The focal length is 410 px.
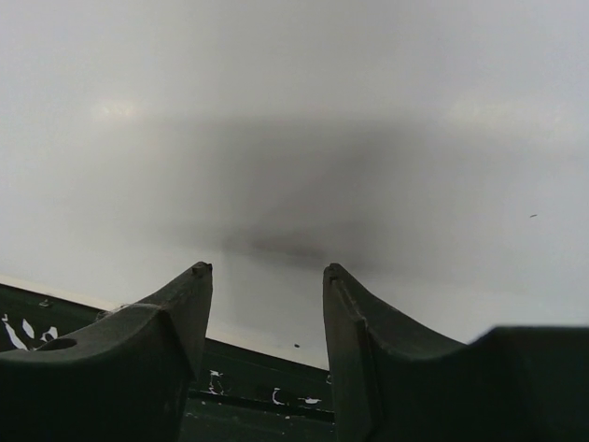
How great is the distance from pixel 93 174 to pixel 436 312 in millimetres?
151

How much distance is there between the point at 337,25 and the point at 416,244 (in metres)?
0.08

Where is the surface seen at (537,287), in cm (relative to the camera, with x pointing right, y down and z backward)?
(9.2, 2.5, -15.4)

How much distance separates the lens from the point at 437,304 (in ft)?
0.55

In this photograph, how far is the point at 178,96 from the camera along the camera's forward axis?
0.451 ft

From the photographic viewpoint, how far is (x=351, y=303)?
0.10 metres

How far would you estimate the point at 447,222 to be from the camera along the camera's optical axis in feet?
0.48

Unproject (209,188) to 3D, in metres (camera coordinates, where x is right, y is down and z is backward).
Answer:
(-0.033, -0.012, -0.155)

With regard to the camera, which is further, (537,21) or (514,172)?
(514,172)

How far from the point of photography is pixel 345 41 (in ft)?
0.39

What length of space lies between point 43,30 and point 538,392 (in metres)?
0.16

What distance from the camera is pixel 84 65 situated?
0.450 feet

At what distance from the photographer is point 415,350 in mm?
67

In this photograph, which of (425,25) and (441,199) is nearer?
(425,25)

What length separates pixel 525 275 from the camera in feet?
0.50

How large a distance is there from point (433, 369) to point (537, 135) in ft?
0.36

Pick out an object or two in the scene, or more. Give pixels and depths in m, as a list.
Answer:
- white sheet (281,118): 0.135 m
